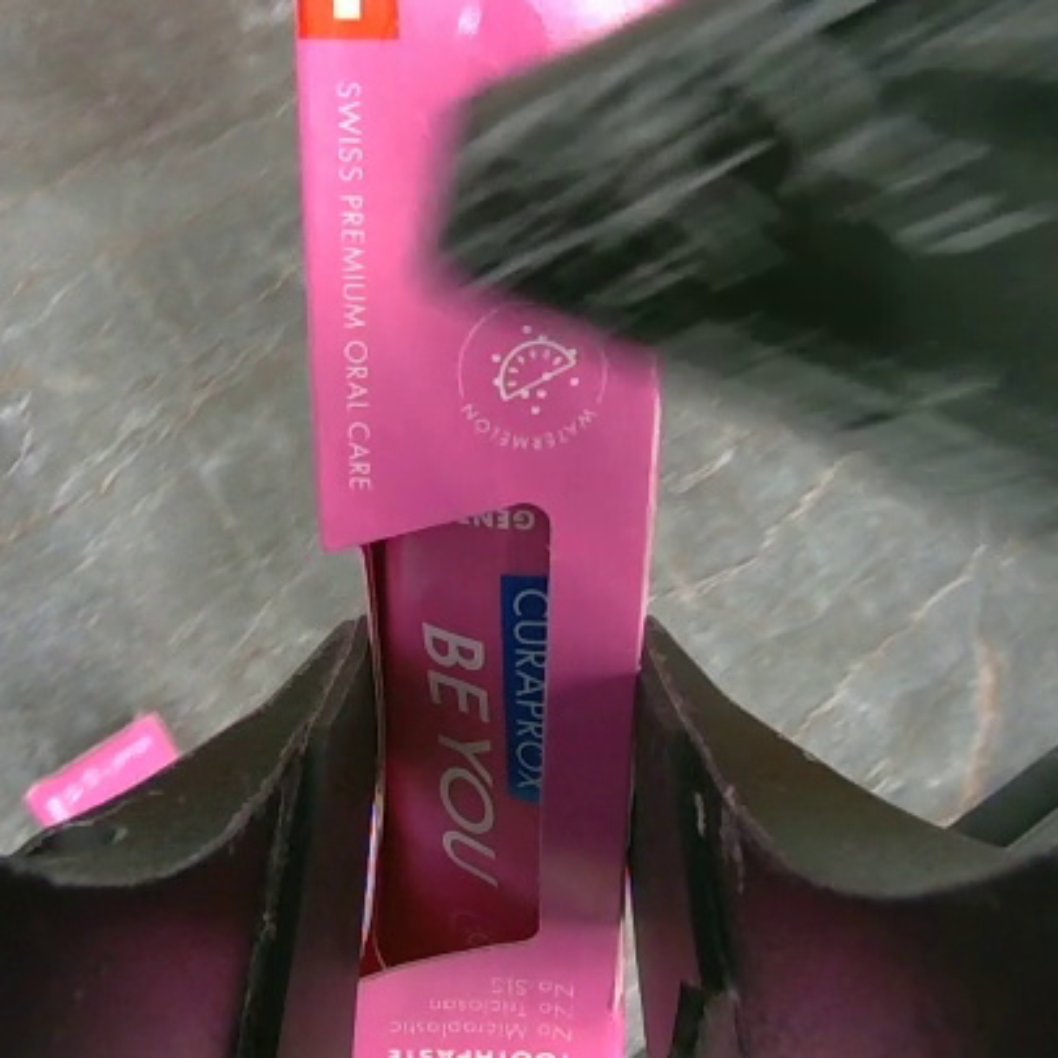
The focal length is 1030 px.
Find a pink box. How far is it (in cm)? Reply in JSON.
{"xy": [486, 433], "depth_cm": 10.5}
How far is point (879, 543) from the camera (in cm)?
44.2
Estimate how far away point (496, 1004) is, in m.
0.131
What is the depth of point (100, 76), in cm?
35.0
